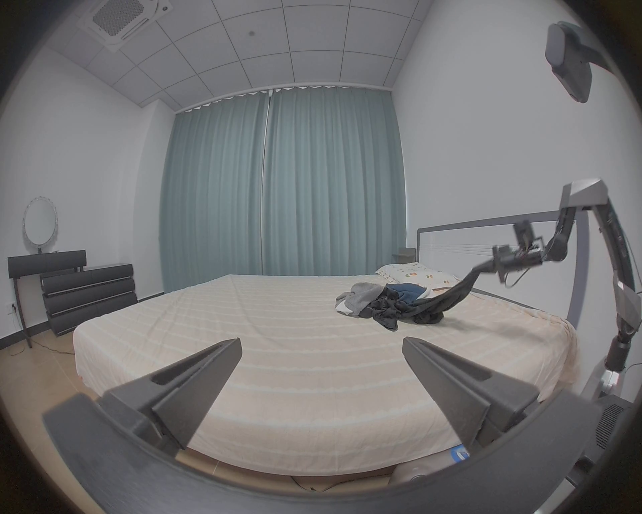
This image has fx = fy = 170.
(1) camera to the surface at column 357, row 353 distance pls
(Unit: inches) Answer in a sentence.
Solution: The z-distance from the camera to the surface at column 357, row 353 is 17.7 in.
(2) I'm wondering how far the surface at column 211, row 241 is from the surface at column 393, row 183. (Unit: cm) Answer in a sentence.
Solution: From the surface at column 393, row 183 to the surface at column 211, row 241 it is 232.2 cm.
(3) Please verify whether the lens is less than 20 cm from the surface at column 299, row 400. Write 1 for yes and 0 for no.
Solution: 0
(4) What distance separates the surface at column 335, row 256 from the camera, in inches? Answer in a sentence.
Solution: In this image, the depth of the surface at column 335, row 256 is roughly 76.1 in.
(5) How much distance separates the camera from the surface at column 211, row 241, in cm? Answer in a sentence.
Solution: Measured from the camera, the surface at column 211, row 241 is 191.9 cm away.
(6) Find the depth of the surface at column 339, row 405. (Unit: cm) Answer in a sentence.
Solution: The surface at column 339, row 405 is at a depth of 27.4 cm.
